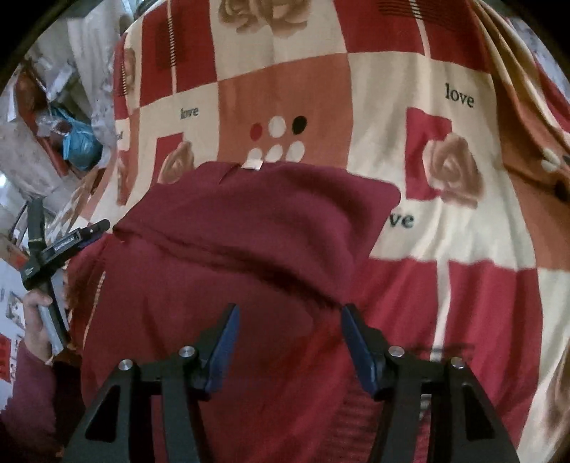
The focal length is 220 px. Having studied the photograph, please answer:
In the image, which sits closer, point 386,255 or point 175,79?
point 386,255

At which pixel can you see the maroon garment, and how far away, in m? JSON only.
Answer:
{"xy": [249, 249], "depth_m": 0.190}

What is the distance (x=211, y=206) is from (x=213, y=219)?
25 millimetres

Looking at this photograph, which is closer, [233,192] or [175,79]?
[233,192]

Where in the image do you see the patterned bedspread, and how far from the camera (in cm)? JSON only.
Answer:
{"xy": [463, 267], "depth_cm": 14.9}

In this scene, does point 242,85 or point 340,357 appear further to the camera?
point 242,85

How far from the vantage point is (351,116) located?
268 mm

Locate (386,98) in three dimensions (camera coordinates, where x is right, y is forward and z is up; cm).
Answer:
(14.2, 23.4, 21.9)

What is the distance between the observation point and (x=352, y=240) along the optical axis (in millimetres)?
172

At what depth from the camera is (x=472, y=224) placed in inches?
6.75

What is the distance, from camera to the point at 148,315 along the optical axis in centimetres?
20.5

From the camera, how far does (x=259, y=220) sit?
216mm

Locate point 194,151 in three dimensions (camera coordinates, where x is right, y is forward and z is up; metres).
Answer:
(-0.193, 0.394, 0.209)

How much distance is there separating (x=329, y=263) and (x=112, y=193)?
2.060ft

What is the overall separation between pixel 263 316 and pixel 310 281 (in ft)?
0.160

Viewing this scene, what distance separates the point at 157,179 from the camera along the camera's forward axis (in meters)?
0.422

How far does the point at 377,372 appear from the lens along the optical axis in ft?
0.222

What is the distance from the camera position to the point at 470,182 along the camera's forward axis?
0.206 metres

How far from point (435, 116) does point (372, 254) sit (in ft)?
0.788
